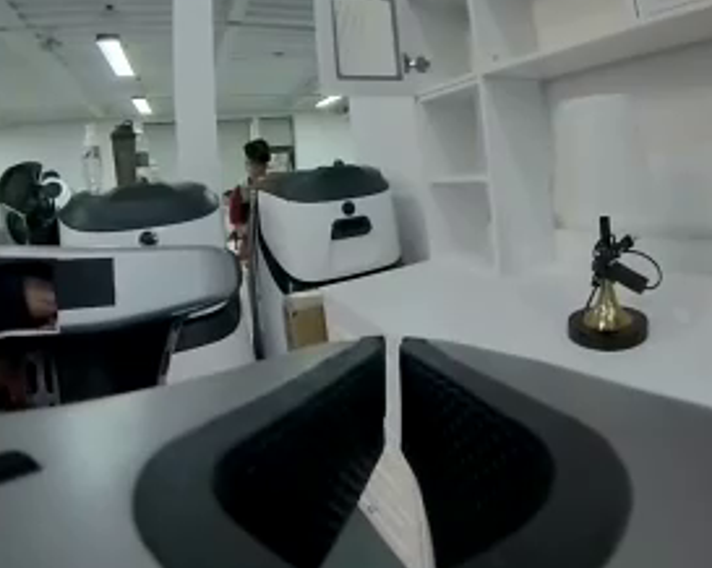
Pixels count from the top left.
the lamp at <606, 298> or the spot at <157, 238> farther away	spot at <157, 238>
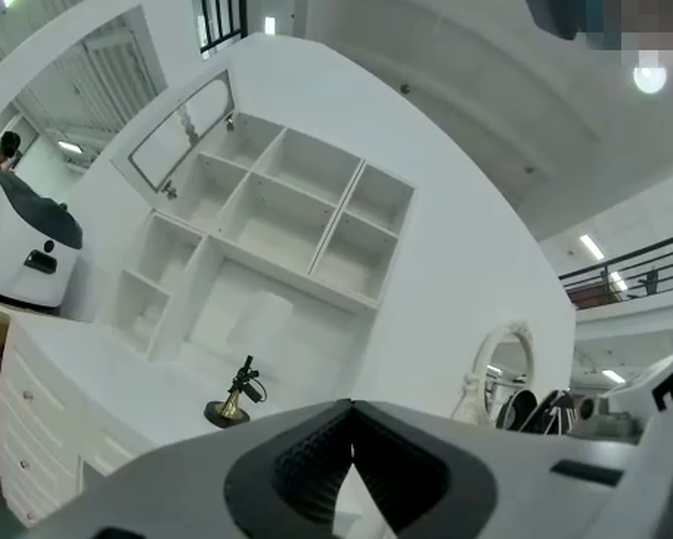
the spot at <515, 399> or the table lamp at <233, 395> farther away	spot at <515, 399>
